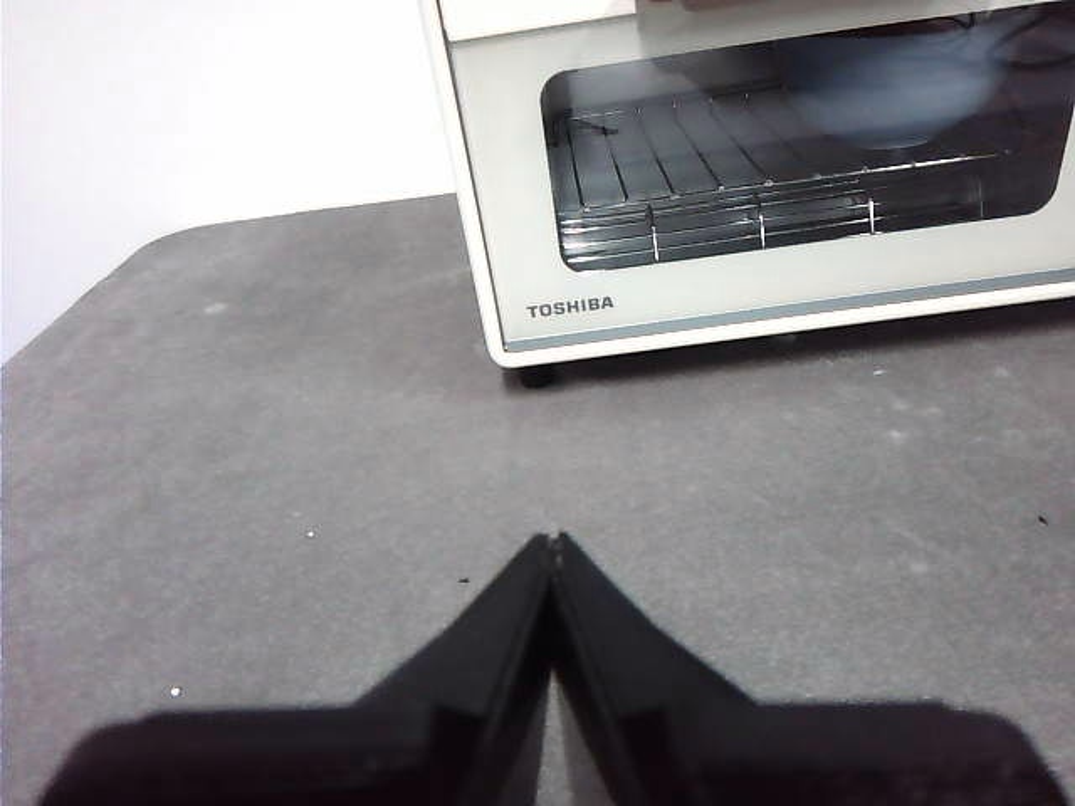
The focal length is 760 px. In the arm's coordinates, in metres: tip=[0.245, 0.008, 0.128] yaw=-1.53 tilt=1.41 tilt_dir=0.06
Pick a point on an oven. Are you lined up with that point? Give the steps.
Oven: pixel (781, 217)
Going straight down, the gripper lands: below the image
Error right in the image ~ 0.101 m
Error up in the image ~ 0.249 m
Image right, in the arm's axes = (cos(yaw), sin(yaw)) = (cos(-1.53), sin(-1.53)) = (0.041, -0.999)
Image up, in the arm's axes = (-sin(yaw), cos(yaw)) = (0.999, 0.041)
Move = error right * image right + error up * image up = 0.101 * (0.041, -0.999) + 0.249 * (0.999, 0.041) = (0.253, -0.091) m
New position = tip + move = (0.245, 0.008) + (0.253, -0.091) = (0.498, -0.083) m
Length of the move = sqrt(0.253**2 + (-0.091)**2) = 0.269 m
Lined up (within 0.02 m)? 0.269 >= 0.02, so no
